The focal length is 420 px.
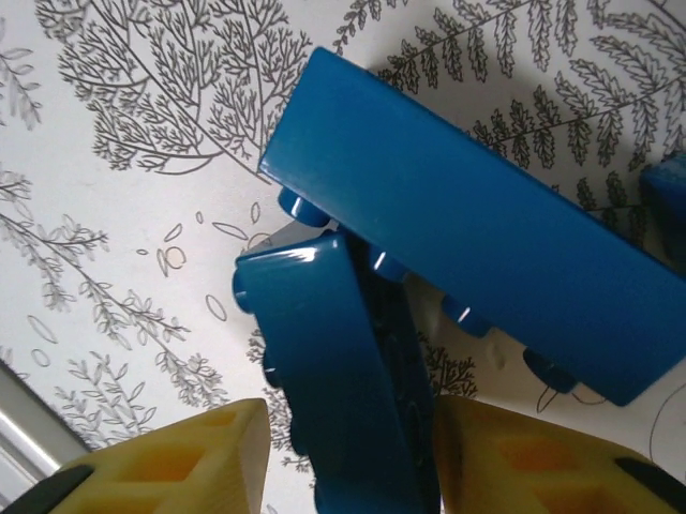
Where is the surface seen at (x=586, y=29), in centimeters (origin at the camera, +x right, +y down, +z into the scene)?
(4.2, -3.9, 7.2)

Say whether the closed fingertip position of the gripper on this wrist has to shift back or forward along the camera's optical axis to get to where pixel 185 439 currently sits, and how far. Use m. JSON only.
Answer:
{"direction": "back", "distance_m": 0.021}

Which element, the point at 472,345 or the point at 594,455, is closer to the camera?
the point at 594,455

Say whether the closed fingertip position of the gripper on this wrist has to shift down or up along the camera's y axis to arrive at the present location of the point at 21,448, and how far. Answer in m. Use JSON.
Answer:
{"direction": "down", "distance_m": 0.033}

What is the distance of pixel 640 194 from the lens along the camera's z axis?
0.078 metres

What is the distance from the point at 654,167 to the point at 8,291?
0.557ft

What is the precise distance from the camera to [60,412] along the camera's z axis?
139 mm

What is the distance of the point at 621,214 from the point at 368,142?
2.17 inches

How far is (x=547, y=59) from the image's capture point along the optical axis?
0.075 meters

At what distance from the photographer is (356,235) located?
2.39 inches

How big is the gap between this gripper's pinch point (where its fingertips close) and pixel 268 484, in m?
0.052

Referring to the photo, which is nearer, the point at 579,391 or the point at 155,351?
the point at 579,391

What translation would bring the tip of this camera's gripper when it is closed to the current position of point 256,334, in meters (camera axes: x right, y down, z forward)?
(-0.024, -0.015, 0.016)

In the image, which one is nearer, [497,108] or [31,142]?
[497,108]

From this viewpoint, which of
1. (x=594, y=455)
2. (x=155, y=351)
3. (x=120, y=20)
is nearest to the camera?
(x=594, y=455)

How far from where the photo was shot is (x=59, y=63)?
9.8 centimetres

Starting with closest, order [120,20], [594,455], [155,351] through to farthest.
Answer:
[594,455] < [120,20] < [155,351]

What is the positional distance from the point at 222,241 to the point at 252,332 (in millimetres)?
25

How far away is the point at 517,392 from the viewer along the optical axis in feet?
0.315

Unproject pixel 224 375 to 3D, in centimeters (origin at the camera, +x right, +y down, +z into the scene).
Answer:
(-3.4, 3.3, 11.6)

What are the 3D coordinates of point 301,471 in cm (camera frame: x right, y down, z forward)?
(-1.3, 6.2, 12.0)

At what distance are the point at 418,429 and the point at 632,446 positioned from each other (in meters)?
0.054

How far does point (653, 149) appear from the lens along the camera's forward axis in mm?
75

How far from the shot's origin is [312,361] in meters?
0.066

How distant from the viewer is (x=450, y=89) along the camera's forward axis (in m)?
0.080

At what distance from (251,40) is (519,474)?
0.303 feet
